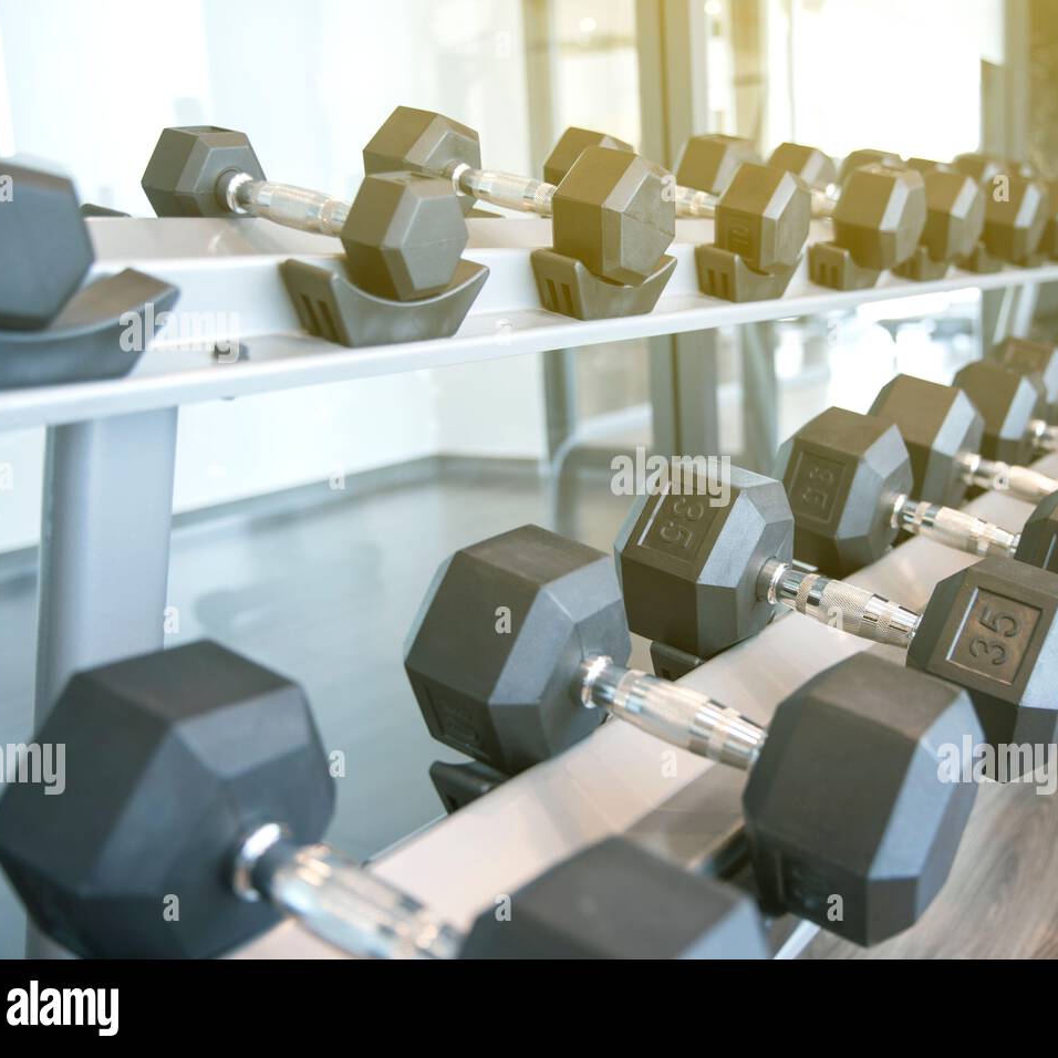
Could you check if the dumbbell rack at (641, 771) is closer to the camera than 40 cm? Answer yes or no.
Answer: no
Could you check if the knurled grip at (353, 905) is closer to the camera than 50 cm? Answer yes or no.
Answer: no
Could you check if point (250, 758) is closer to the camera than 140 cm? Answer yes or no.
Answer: yes
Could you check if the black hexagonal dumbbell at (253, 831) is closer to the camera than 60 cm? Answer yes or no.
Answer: no
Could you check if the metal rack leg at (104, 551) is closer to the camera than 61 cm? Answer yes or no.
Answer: no
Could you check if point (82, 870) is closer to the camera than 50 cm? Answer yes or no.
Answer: no
